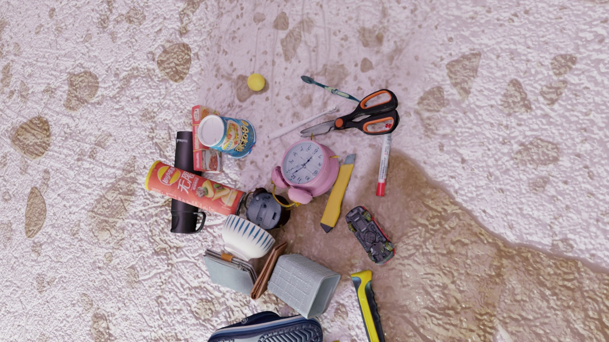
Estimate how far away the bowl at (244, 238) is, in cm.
92.6
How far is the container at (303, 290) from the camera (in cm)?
88.4
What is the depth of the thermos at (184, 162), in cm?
105.1
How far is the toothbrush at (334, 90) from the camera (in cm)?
92.6
